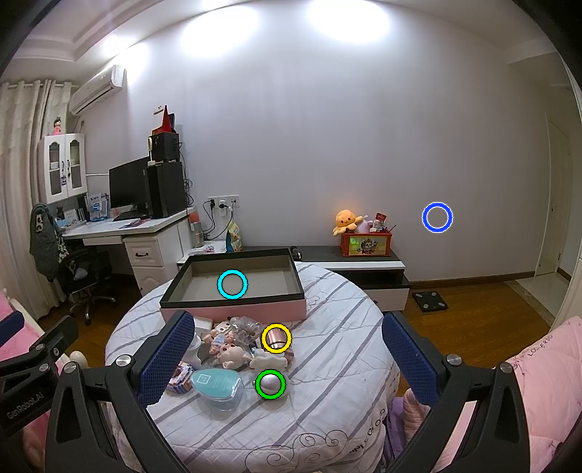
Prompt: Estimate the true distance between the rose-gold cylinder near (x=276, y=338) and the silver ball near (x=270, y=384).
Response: 0.08 meters

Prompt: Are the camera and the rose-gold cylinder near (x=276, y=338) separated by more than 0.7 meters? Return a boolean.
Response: false

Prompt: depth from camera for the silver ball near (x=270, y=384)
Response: 0.24 meters

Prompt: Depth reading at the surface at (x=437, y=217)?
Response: 1.47 meters

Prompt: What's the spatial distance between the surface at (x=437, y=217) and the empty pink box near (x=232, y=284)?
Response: 1.65 meters

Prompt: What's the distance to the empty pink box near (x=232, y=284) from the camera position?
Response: 0.54 meters

